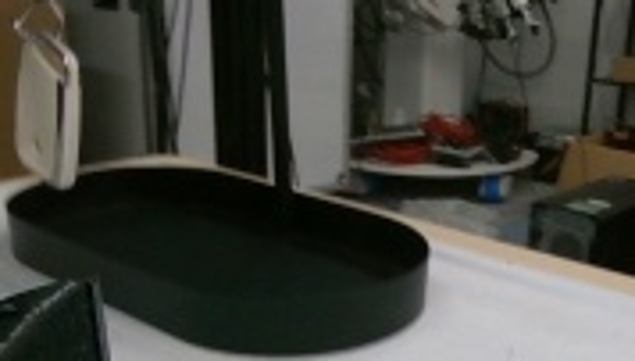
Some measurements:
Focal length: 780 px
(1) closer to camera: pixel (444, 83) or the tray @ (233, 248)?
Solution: Going with the tray @ (233, 248).
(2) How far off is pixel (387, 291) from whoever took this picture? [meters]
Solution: Roughly 0.37 meters.
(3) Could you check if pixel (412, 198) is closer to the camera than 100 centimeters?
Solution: no
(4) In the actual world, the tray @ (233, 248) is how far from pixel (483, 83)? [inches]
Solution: I get 125 inches.
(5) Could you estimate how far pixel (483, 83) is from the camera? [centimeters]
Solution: Pixel (483, 83) sits about 354 centimeters away.
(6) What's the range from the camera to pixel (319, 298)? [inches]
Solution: 14 inches, roughly.
